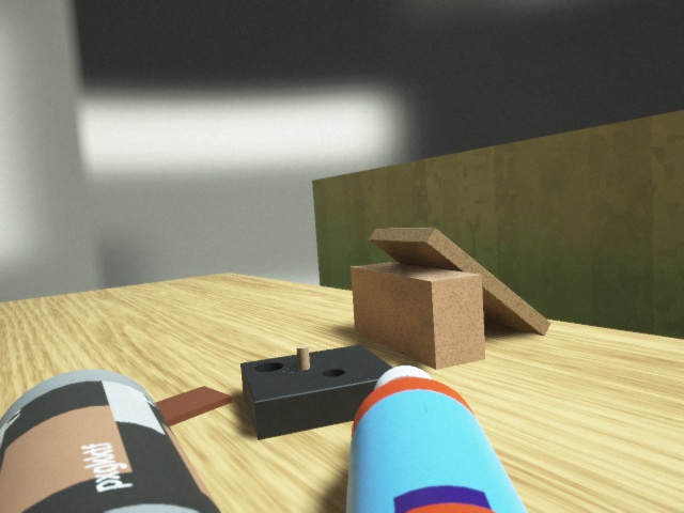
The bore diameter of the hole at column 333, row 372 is 14 mm.
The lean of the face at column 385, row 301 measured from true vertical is 0°.
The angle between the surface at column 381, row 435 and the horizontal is 32°.
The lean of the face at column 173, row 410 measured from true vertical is 89°.
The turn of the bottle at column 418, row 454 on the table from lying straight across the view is 87°.
